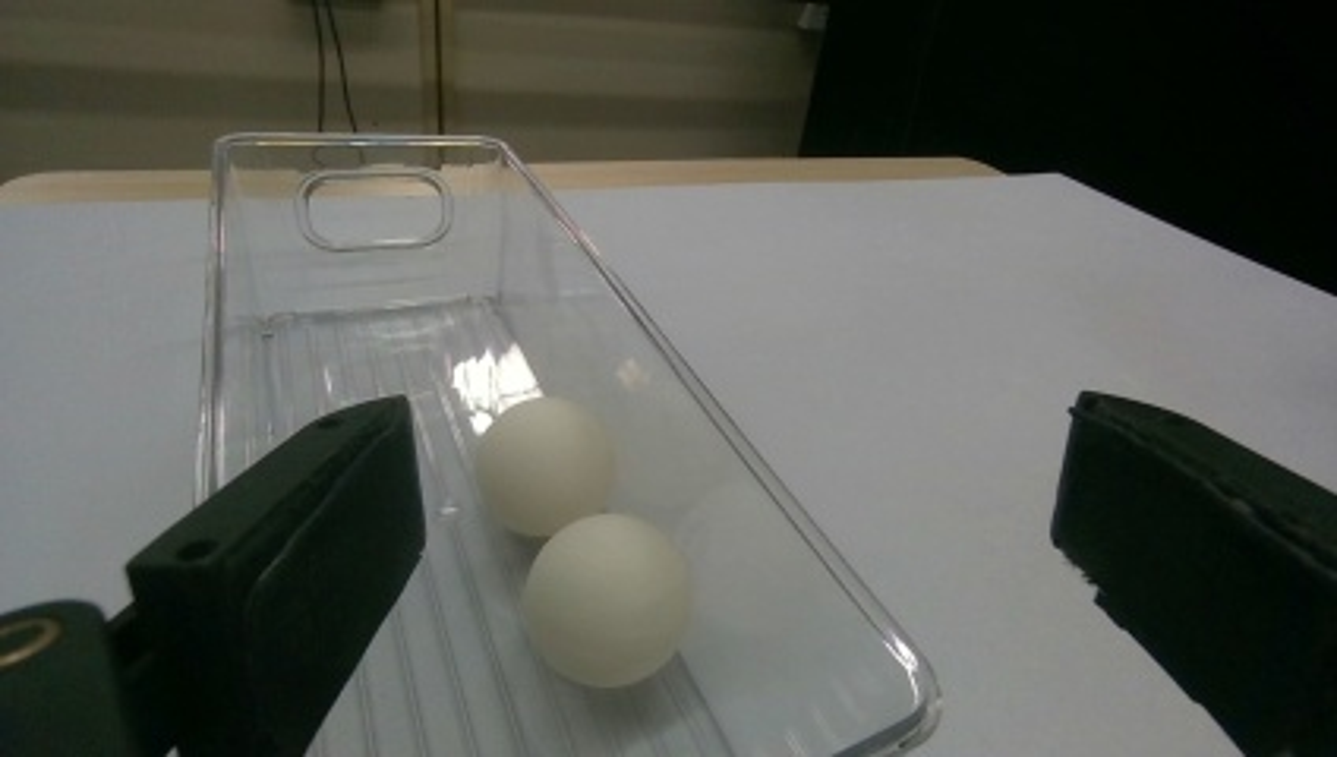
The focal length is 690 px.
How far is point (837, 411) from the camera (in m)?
0.289
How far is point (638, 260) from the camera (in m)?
0.372
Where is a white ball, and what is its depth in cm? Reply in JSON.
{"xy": [607, 597], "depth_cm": 15.6}
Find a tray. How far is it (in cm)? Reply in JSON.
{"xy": [411, 279], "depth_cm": 29.8}
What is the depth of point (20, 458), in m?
0.206
